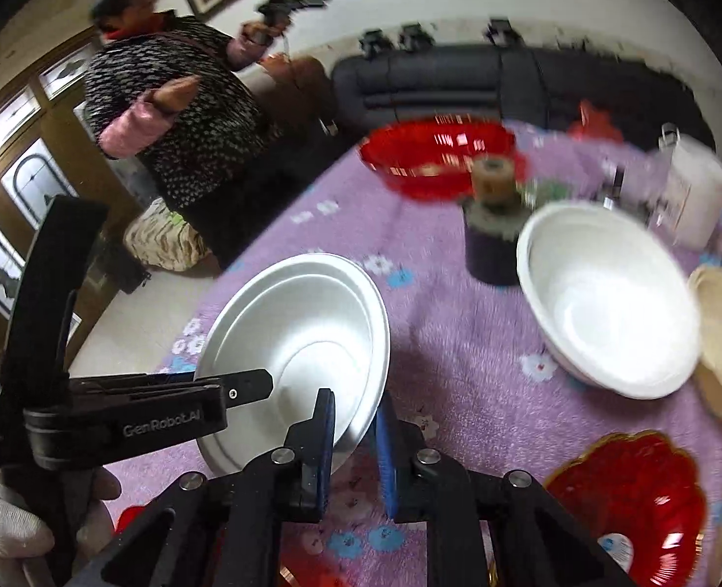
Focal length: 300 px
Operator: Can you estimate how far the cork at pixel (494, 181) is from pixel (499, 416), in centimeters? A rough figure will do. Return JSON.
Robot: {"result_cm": 15}
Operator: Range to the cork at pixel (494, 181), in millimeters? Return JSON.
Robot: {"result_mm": 183}
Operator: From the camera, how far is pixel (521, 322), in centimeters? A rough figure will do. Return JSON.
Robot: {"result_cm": 20}
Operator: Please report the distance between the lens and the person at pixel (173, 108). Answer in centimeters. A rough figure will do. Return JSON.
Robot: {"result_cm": 46}
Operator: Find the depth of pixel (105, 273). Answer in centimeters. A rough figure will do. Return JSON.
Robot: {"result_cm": 208}
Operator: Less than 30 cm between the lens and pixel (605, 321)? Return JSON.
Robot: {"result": true}
